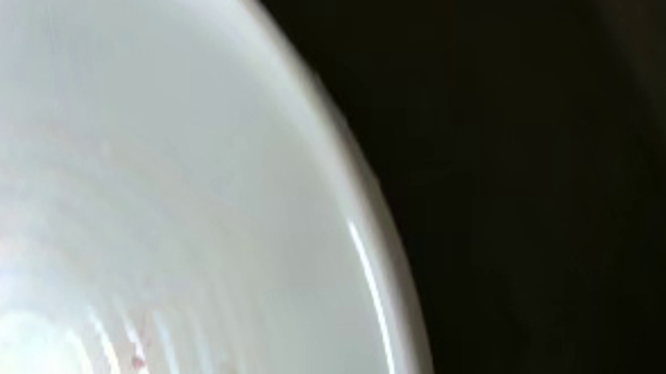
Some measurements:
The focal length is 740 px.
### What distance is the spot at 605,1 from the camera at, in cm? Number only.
9.1

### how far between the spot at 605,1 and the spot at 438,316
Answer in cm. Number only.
4.8

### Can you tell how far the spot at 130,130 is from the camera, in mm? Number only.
126

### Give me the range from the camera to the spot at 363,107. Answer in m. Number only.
0.109

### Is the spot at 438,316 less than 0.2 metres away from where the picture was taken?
Yes

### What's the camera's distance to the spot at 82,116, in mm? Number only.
131

